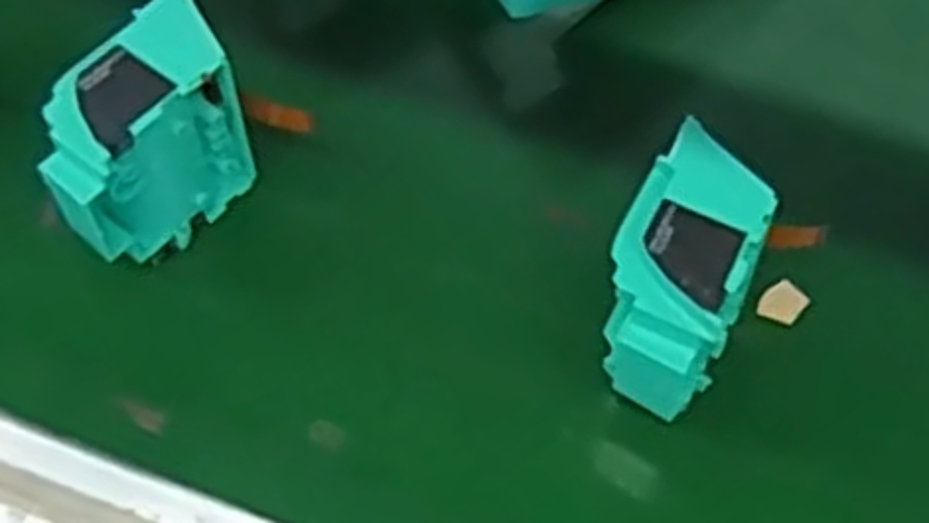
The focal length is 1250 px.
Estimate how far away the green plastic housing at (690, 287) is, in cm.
41.7
